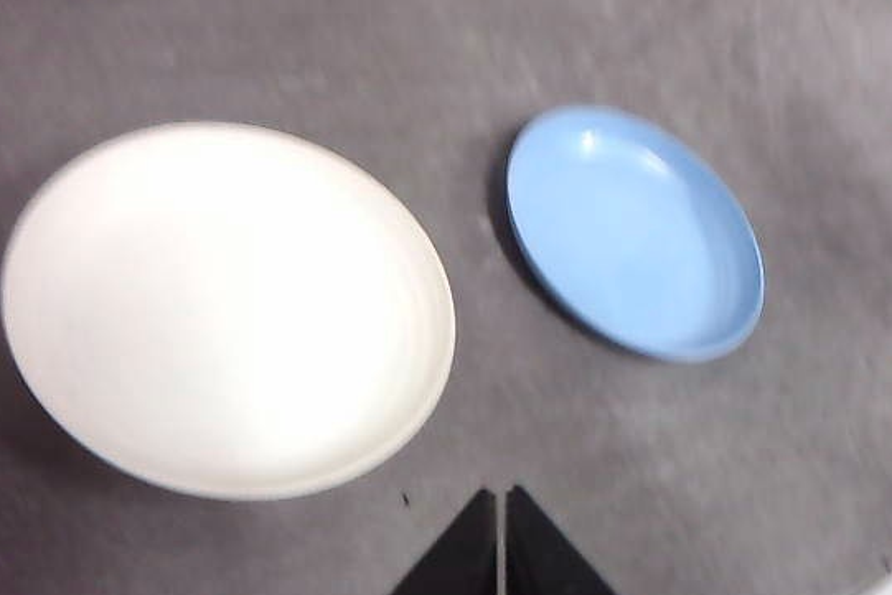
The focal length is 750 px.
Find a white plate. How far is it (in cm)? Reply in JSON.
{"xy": [228, 305], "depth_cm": 37.0}
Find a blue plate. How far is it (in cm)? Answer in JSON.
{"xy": [630, 229], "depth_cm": 52.4}
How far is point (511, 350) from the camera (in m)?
0.436
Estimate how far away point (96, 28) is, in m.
0.418
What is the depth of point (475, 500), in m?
0.116
